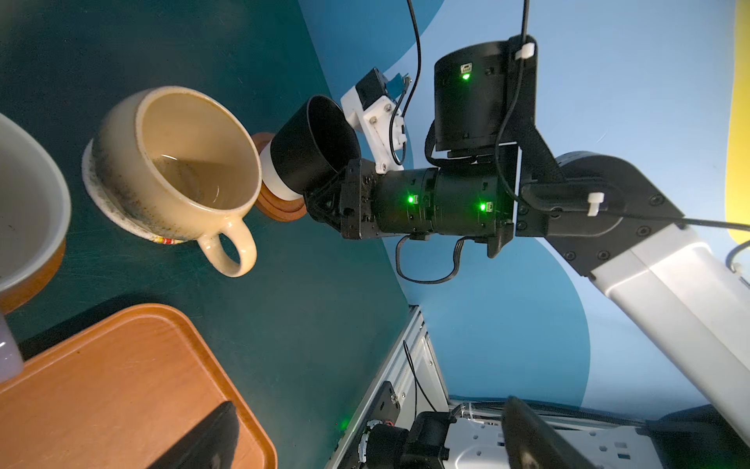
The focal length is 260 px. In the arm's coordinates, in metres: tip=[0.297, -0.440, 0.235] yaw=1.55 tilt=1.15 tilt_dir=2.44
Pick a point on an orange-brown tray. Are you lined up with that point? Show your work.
Orange-brown tray: pixel (105, 399)
Spot straight below the gripper: (149, 378)
Offset right in the image ≈ -0.024 m
Offset up in the image ≈ -0.011 m
Image right, in the arm's axes = (cos(yaw), sin(yaw)) = (cos(1.55), sin(1.55)) = (0.021, 1.000)
Image up, in the arm's axes = (-sin(yaw), cos(yaw)) = (-1.000, 0.021)
Move = offset right × image right + offset up × image up = -0.024 × (0.021, 1.000) + (-0.011) × (-1.000, 0.021) = (0.010, -0.024) m
Goal = tip + move = (0.297, -0.440) + (0.010, -0.024) = (0.307, -0.464) m
Distance to move = √(0.010² + (-0.024)²) = 0.026 m
Lined up (within 0.02 m)? 0.026 ≥ 0.02, so no
